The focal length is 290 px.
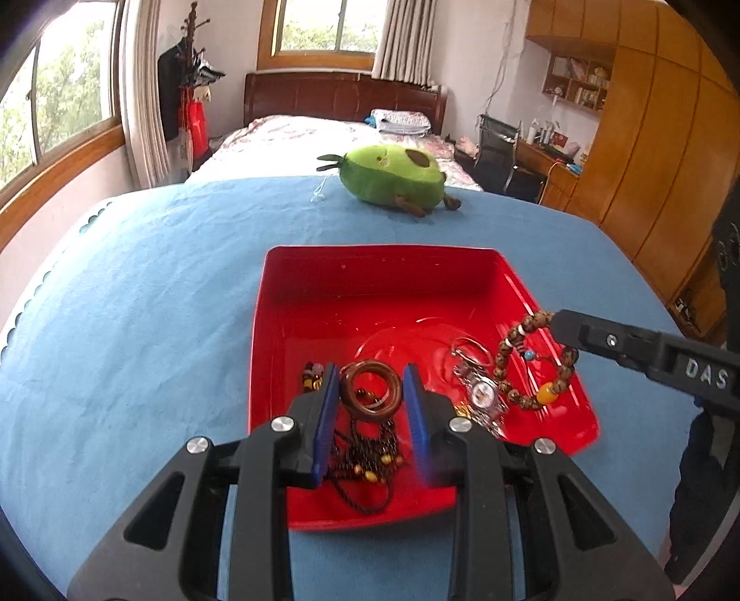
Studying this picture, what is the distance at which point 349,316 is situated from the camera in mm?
292

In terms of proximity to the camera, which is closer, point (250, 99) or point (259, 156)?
point (259, 156)

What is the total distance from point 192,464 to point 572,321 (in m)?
0.17

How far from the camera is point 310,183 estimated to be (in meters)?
0.51

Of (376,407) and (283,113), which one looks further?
(283,113)

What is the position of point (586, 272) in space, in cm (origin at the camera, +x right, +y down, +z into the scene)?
(42.1, -6.1, 43.5)

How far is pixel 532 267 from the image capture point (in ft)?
1.32

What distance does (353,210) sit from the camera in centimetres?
44.3

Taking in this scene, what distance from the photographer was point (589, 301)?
14.64 inches

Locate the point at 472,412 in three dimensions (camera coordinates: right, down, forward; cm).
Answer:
(8.9, 9.5, 22.5)

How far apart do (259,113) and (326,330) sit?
8.320ft

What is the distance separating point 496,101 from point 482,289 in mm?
2874

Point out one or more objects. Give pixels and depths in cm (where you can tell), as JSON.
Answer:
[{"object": "brown bead bracelet", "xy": [514, 370]}, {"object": "silver watch", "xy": [484, 393], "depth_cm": 22.8}, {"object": "silver ring", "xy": [470, 347]}, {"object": "bed", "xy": [324, 134], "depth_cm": 181.6}, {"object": "blue cloth", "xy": [139, 324], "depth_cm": 24.1}, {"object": "dark beaded necklace", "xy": [370, 463]}]

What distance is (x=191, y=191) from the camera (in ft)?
1.54

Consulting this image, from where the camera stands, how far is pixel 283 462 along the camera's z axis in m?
0.07

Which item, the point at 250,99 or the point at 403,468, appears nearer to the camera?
the point at 403,468

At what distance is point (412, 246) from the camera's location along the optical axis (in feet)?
0.91

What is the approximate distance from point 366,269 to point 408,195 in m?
0.21
